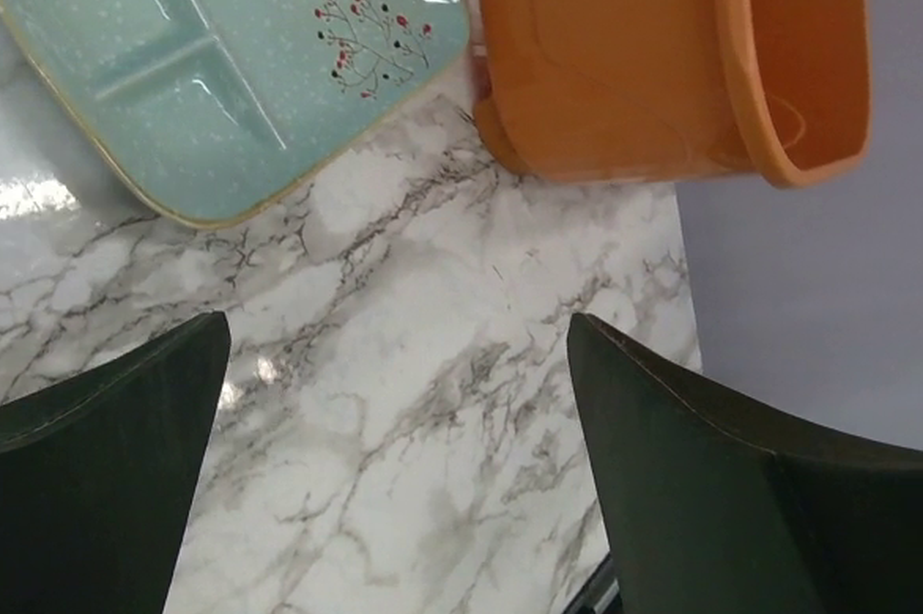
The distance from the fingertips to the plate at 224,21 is 18.8 centimeters.
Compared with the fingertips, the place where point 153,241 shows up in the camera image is higher.
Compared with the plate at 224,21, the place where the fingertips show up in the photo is lower.
